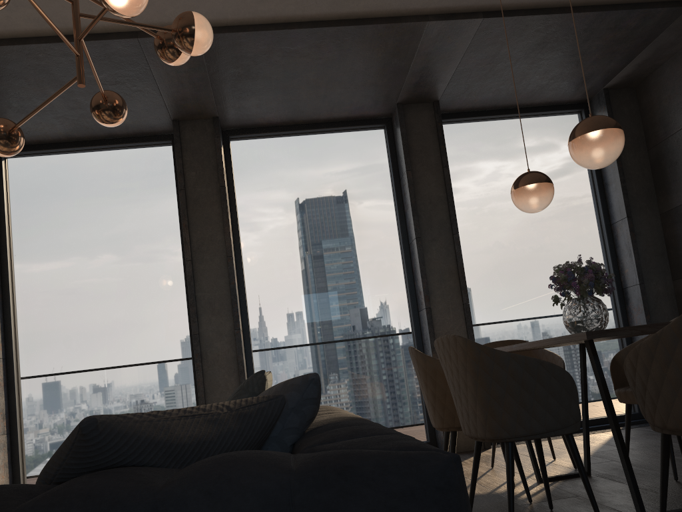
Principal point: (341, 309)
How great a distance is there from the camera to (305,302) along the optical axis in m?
5.11

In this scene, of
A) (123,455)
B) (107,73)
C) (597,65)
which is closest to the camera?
(123,455)

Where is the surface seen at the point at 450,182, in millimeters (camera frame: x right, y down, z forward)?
(943, -1098, 5063)

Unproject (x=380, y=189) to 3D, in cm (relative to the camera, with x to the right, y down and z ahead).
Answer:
(36, -108, 530)

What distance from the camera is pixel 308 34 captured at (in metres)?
3.94

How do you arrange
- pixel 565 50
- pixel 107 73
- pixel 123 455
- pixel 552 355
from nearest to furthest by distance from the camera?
pixel 123 455
pixel 552 355
pixel 107 73
pixel 565 50

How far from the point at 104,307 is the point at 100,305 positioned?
1.6 inches

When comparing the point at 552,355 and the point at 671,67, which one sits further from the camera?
the point at 671,67

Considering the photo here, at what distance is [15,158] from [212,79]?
6.55 feet

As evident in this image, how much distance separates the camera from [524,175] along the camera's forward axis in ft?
10.9

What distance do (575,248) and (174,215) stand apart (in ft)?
11.9

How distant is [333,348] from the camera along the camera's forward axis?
508 cm

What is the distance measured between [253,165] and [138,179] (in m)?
1.00

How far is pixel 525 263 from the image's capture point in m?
5.35

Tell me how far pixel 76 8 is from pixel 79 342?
9.94ft

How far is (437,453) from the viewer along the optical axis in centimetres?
94

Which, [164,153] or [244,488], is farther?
[164,153]

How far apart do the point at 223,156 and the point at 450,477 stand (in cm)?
454

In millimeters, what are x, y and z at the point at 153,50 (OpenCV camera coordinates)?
(-1243, -1720, 3901)

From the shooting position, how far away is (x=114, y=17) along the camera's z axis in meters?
3.59

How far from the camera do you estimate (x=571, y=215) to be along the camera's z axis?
17.9 feet

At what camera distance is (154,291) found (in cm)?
500

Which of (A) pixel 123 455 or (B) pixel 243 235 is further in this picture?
(B) pixel 243 235
